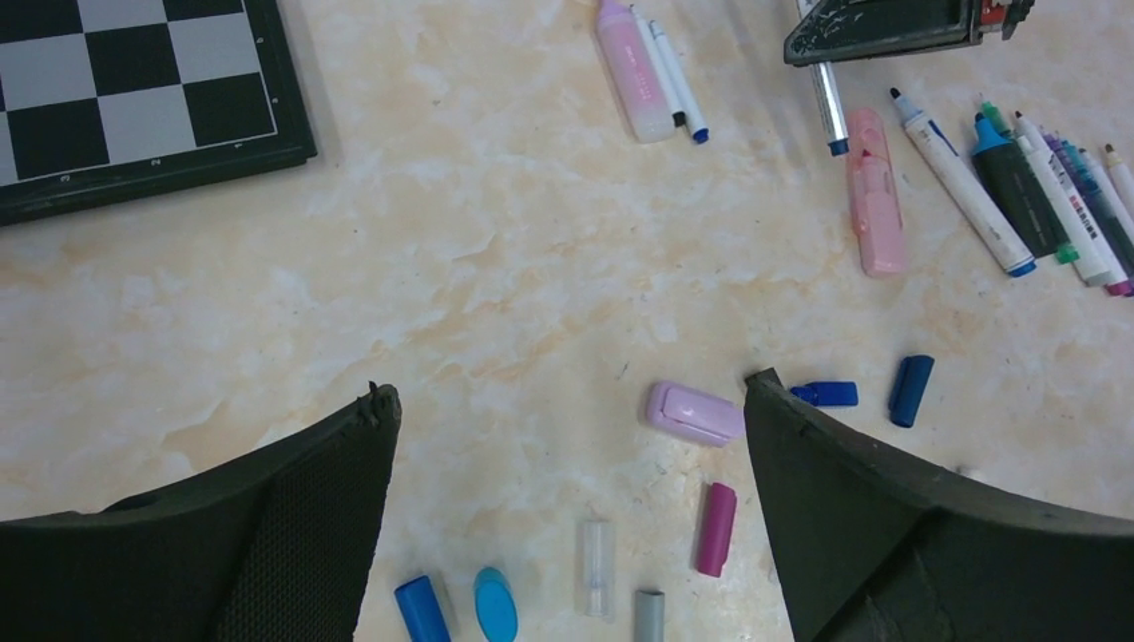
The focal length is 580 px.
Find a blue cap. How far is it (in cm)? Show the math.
Position in the image: (915, 368)
Edges: (896, 425), (919, 356)
Size in the image = √((919 - 896)² + (425 - 356)²) = 73 px
True size ≈ 4.1 cm
Depth = focal length · true size / size in the image = 580 · 4.1 / 73 = 32.6 cm
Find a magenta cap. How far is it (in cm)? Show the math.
Position in the image: (722, 495)
Edges: (708, 574), (724, 486)
Size in the image = √((724 - 708)² + (574 - 486)²) = 89 px
True size ≈ 4.0 cm
Depth = focal length · true size / size in the image = 580 · 4.0 / 89 = 26.1 cm
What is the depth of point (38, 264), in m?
0.261
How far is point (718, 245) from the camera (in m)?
0.322
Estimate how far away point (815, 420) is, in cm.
11.6
